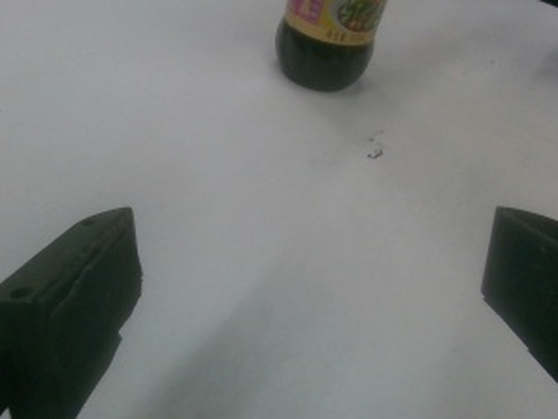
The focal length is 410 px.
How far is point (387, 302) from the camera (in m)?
0.17
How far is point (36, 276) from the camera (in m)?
0.07
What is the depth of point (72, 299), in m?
0.07
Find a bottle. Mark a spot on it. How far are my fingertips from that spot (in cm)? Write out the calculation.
Where the fingertips would meet: pixel (306, 229), depth ≈ 11.4 cm
Bottle: pixel (336, 2), depth ≈ 23.0 cm
Ahead = object depth − fingertip depth = 23.0 − 11.4 = 11.6 cm
Right of the fingertips ≈ 2.7 cm
Down from the fingertips ≈ -12.0 cm
Straight-line distance = √(ahead² + right² + down²) = √(11.6² + 2.7² + (-12.0)²) = 16.9 cm
